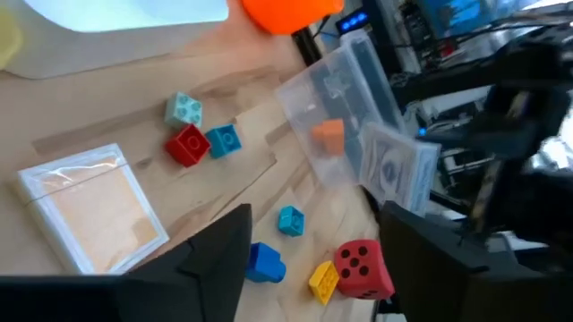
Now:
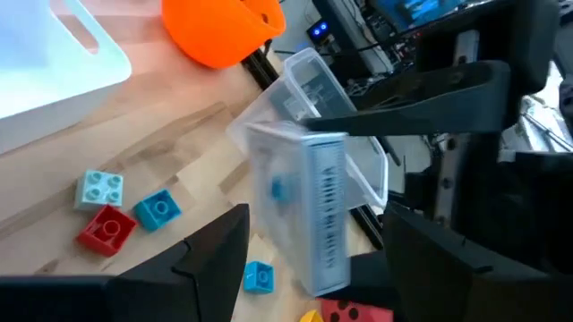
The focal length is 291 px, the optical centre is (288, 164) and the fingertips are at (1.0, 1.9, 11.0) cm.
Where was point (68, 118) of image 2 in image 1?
[168, 45]
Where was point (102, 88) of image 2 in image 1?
[209, 22]
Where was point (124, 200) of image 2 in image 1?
[202, 124]
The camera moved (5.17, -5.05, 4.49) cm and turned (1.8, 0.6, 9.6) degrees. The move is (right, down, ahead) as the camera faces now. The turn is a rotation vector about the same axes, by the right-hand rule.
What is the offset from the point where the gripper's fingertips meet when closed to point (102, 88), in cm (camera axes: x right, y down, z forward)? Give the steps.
In image 1: (209, 22)
Lens distortion: small
Without the rotation = (209, 22) rotated by (-1.8, -0.6, -9.6) degrees = (185, 48)
Disparity in x = 185 - 102 = 83 px
Pixels from centre = 185 - 288 = -103 px
Depth = (focal length * move right - pixels from centre * move ahead) / disparity = (291 * 5.17 - (-103) * 4.49) / 83 = (1504.47 - (-462.47)) / 83 = 1966.94 / 83 = 23.7 cm
Right of the camera ≈ -15.4 cm
Down from the camera ≈ -6.3 cm
From the fingertips = (right, down, depth) - fingertips = (-15.4, -6.3, 23.7) - (1.0, 1.9, 11.0) = (-16.4, -8.2, 12.7) cm
Between the fingers? no
